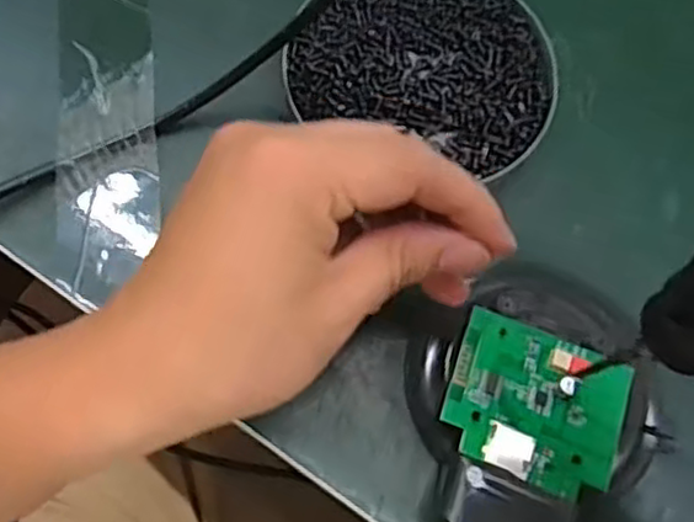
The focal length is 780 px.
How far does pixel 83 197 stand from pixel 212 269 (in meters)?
0.123

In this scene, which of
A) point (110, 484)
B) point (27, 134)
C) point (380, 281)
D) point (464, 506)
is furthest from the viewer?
point (110, 484)

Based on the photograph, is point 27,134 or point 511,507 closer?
point 511,507

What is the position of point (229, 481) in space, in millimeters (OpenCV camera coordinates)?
(-139, 248, 935)

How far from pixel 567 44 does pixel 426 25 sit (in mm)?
69

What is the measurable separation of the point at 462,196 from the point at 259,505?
77.0 centimetres

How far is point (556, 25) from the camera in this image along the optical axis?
0.372 meters

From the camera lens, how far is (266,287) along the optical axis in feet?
0.747

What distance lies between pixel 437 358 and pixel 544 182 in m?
0.092

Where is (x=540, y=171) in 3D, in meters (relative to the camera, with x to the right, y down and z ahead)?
(0.081, -0.040, 0.351)

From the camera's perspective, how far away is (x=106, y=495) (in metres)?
0.455

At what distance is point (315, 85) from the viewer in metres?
0.328

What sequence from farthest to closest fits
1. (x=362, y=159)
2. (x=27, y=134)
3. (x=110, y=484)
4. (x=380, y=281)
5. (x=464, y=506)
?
(x=110, y=484) → (x=27, y=134) → (x=464, y=506) → (x=380, y=281) → (x=362, y=159)

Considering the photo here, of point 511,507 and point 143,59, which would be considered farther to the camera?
point 143,59

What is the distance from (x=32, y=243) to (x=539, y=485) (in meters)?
0.212

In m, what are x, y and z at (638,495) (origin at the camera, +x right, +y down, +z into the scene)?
(0.102, 0.082, 0.323)

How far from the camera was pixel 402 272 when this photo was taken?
10.14 inches

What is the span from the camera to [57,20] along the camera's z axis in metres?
0.344

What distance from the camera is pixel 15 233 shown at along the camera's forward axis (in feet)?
1.038

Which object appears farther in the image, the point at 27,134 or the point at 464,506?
the point at 27,134

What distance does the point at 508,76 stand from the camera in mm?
340

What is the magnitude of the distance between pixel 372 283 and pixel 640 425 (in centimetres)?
12.6

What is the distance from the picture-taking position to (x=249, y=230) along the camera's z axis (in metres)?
0.225
